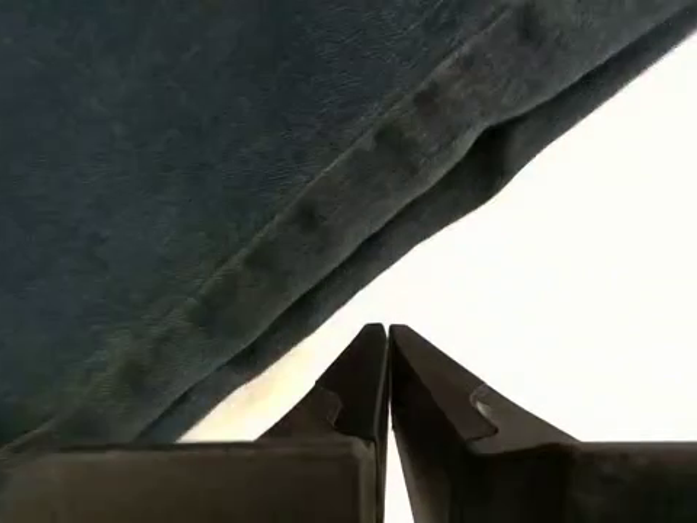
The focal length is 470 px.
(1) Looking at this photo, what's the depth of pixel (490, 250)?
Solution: approx. 18.8 cm
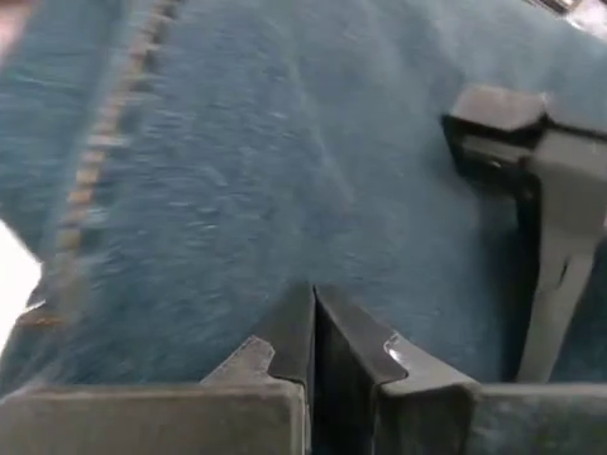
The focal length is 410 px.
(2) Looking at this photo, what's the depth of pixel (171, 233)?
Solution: approx. 12.2 cm
